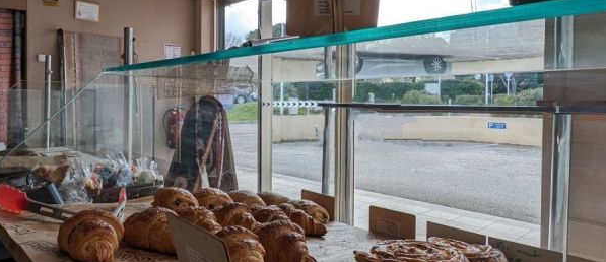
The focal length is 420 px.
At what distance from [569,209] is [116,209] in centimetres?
238

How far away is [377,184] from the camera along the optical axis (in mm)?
3704

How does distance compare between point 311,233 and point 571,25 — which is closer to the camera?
point 311,233

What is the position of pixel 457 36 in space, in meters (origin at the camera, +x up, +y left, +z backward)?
(0.17, -0.28, -0.79)

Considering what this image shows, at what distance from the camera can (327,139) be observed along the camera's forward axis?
6.23 ft

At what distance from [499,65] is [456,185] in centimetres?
192

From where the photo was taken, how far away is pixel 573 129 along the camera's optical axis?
8.10ft

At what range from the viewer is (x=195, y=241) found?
59 centimetres

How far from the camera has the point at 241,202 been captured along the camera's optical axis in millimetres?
1212

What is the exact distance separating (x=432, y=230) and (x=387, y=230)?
0.36 feet

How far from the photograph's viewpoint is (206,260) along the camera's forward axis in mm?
574

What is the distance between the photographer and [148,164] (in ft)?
4.97

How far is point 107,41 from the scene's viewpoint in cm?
483

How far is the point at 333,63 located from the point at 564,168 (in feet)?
5.56

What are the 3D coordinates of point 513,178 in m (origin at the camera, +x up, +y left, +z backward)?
(-0.30, -1.34, -2.93)

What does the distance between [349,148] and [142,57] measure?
4103 mm

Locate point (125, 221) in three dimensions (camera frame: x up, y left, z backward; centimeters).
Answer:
(-22, 44, -101)

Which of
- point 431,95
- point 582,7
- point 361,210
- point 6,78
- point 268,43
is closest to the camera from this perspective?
point 582,7

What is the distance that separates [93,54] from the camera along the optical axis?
15.5 ft

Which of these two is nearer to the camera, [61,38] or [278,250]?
[278,250]

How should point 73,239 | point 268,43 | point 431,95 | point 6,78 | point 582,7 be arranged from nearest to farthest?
point 582,7 < point 73,239 < point 268,43 < point 431,95 < point 6,78

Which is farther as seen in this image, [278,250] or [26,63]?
[26,63]

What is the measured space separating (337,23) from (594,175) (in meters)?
2.11
